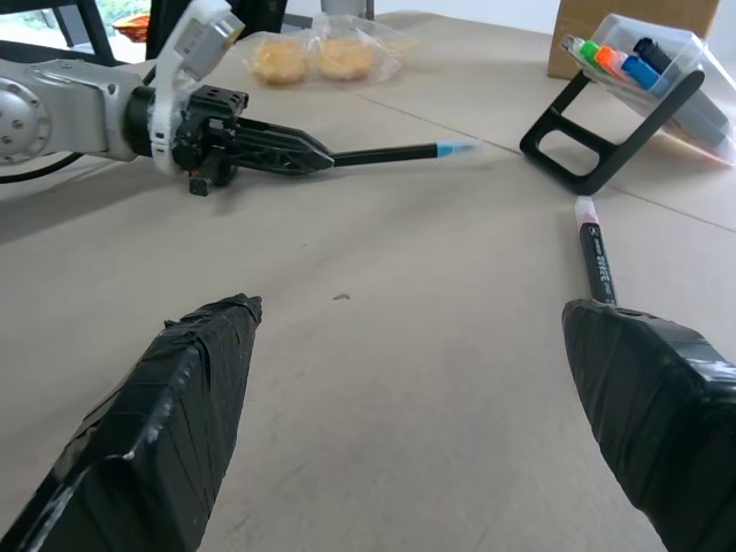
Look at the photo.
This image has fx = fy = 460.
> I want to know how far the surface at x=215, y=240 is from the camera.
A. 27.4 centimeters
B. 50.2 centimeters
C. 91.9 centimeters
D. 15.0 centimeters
A. 27.4 centimeters
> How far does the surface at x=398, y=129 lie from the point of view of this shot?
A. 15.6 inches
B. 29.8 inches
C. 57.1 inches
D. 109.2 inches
A. 15.6 inches
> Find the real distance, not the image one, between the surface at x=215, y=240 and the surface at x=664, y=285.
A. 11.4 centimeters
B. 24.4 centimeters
B. 24.4 centimeters
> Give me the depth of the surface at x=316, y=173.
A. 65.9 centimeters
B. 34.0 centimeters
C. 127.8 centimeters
B. 34.0 centimeters
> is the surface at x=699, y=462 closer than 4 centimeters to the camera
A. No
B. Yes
A. No
